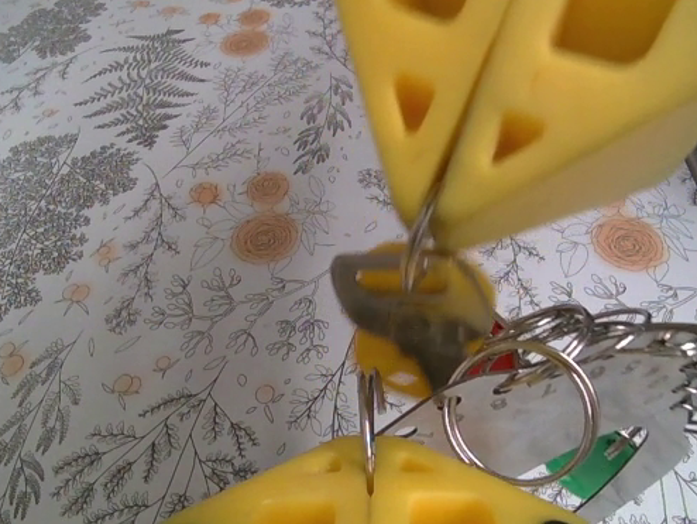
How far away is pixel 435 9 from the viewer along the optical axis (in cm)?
7.1

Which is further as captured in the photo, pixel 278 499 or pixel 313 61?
pixel 313 61

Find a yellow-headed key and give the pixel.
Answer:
(408, 319)

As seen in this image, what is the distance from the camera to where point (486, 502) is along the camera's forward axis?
6.9 centimetres

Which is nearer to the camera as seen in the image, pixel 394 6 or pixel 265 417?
pixel 394 6

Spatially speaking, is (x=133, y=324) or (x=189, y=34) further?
(x=189, y=34)

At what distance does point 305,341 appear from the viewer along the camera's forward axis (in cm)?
27.3

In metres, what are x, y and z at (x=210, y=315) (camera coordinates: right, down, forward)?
(-0.071, 0.028, 0.286)

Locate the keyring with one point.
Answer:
(591, 383)

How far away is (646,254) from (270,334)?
0.206 metres

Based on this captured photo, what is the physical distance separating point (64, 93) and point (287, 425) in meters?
0.330

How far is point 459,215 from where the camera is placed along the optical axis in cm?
6.3

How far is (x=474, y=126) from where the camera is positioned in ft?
0.197

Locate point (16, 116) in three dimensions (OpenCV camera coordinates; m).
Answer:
(-0.246, -0.108, 0.409)

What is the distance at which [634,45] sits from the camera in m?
0.060

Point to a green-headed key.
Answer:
(593,466)

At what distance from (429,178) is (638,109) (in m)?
0.022

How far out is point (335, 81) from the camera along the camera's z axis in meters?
0.411

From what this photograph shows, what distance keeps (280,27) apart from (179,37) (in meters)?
0.085

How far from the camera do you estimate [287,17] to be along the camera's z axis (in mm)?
477
